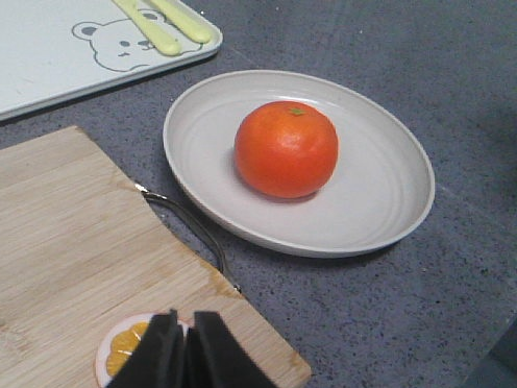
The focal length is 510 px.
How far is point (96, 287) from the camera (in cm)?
28.6
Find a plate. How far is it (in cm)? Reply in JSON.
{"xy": [376, 197], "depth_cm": 38.7}
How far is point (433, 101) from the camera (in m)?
0.49
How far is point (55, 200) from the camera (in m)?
0.33
